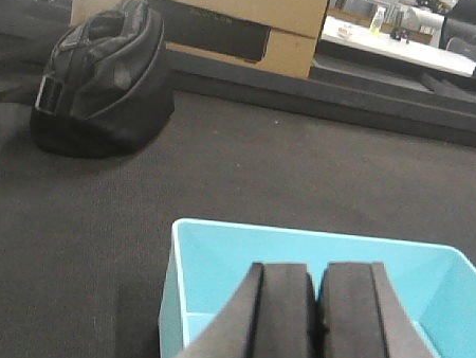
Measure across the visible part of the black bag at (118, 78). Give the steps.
Actual span ≈ 24.5 cm
Opposite edges: (36, 143), (163, 43)
Span in pixels = sqrt((163 - 36)^2 + (143 - 43)^2) = 162 px
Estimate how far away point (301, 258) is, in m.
0.50
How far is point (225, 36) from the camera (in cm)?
108.6
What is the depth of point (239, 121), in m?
1.03
